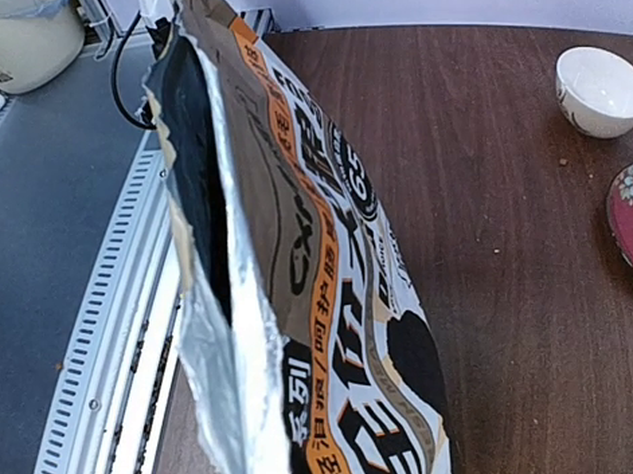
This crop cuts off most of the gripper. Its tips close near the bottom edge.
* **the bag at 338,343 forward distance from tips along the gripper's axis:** 2.3 in
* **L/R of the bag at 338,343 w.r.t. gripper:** right
